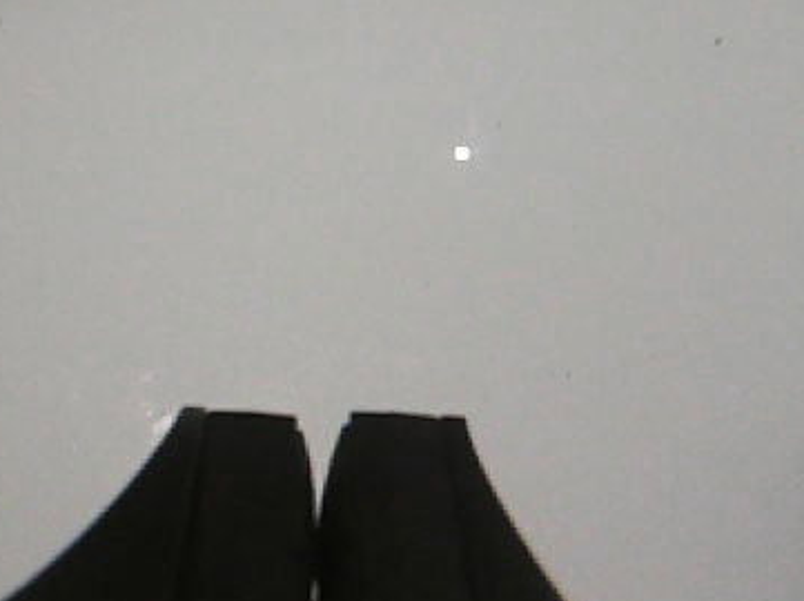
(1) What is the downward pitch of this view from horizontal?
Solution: 45°
